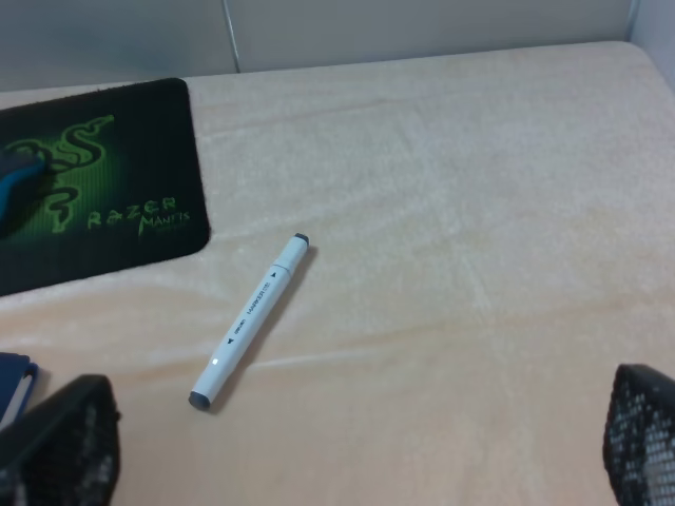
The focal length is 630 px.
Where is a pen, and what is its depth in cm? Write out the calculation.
Location: (251, 322)
Edges: (239, 314), (260, 328)
Size in the image = sqrt((260 - 239)**2 + (328 - 314)**2) = 25 px
Actual size ~ 1.7 cm
Depth = focal length * actual size / size in the image = 630 * 1.7 / 25 = 42.8 cm
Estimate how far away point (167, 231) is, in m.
0.496
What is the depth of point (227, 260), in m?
0.480
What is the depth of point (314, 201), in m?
0.517
